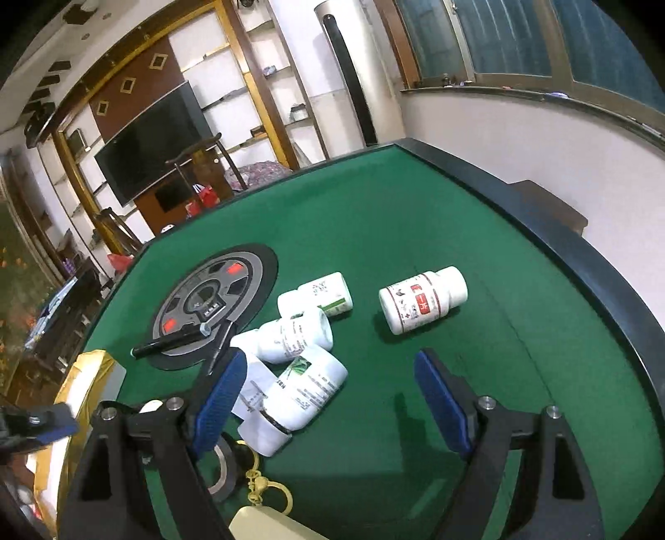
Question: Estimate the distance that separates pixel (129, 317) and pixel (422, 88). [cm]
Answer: 192.0 cm.

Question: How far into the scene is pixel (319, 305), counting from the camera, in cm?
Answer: 20.1 cm.

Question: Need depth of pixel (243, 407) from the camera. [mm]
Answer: 145 mm.

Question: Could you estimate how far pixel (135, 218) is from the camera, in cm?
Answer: 207.5 cm.

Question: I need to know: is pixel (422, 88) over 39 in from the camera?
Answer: Yes.

